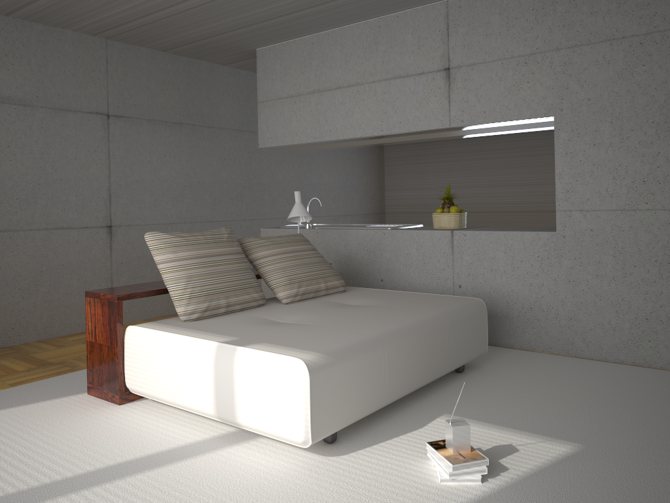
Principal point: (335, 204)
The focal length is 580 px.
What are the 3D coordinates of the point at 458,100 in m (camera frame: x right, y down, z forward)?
(1.13, -0.96, 5.28)

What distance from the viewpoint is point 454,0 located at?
530 centimetres

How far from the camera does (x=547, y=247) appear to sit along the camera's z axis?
4.81m

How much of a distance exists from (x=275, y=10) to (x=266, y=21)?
348mm

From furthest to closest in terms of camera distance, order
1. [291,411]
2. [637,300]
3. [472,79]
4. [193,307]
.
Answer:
[472,79] > [637,300] > [193,307] > [291,411]

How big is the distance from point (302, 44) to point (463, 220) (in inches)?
104

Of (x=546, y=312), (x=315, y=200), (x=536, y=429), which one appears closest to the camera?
(x=536, y=429)

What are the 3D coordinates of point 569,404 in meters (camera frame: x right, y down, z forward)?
(1.46, 1.24, 3.61)

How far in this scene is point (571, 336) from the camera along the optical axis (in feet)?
15.4

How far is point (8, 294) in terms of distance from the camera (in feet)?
18.0

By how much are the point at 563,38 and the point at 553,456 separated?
3.27 meters

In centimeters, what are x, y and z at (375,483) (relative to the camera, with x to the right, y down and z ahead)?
(19, 127, 265)

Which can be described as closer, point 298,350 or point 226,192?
point 298,350

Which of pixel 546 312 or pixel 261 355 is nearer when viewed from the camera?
pixel 261 355

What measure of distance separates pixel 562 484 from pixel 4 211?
5.19 metres

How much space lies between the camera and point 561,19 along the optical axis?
4712 mm

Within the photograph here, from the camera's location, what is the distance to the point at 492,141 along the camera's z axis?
9370 millimetres

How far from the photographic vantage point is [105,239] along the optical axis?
6287 mm

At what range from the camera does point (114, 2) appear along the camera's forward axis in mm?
5218

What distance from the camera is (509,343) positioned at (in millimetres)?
5024

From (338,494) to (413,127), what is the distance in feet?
12.2

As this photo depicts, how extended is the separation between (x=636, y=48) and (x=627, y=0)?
38 cm

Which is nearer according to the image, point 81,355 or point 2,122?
point 81,355
